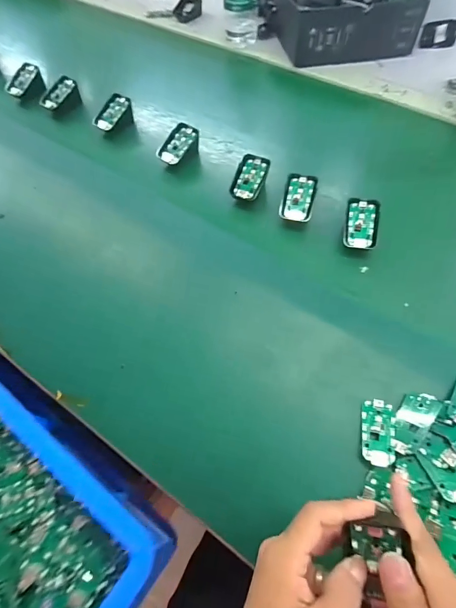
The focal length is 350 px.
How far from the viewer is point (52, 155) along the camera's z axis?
2.053ft

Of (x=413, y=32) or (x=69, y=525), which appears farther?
(x=413, y=32)

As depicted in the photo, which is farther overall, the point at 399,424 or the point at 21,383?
the point at 21,383

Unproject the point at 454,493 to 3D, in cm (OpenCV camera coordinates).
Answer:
(19.7, 16.5, 30.9)

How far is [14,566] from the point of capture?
383 millimetres

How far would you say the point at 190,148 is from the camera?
1.852ft

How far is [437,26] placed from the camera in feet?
2.32

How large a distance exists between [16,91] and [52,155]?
16.9cm

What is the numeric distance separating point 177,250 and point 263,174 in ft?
0.55

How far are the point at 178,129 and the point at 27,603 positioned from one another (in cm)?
63.5

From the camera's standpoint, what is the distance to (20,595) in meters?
0.37

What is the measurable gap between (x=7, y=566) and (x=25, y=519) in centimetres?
4.3

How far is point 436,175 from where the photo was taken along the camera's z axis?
0.59 meters

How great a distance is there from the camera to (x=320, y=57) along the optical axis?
0.67 meters

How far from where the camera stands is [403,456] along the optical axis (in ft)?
1.12

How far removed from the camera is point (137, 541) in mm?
311

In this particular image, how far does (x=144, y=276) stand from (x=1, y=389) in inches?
8.39

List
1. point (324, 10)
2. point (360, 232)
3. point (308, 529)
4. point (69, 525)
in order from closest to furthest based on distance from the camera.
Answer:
point (308, 529) < point (69, 525) < point (360, 232) < point (324, 10)

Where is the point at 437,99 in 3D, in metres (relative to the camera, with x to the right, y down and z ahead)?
(0.363, -0.355, 0.615)

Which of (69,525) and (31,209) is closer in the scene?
(69,525)

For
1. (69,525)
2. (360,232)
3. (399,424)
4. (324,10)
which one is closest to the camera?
(399,424)

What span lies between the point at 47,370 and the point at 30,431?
8.0cm

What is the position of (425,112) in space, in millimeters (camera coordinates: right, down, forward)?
(329, -319, 590)
